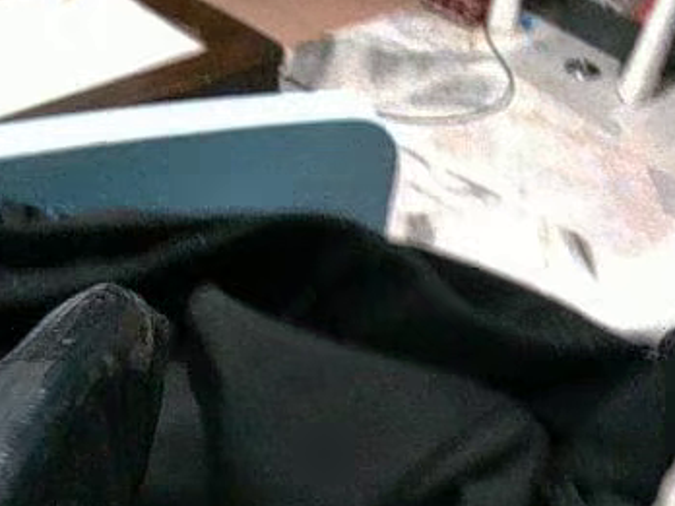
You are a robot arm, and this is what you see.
The depth of the point at (41,107) is 82.3 centimetres.
Measured from the camera, the point at (278,390) is 19.7 centimetres away.
In camera coordinates, the point at (441,214) has a depth of 135.2 centimetres.
Along the camera's viewing axis, the point at (557,462) is 20.0 centimetres out.
Of the two, the point at (468,181) and the point at (501,462), the farther is the point at (468,181).
The depth of the point at (160,68) is 88.4 centimetres.
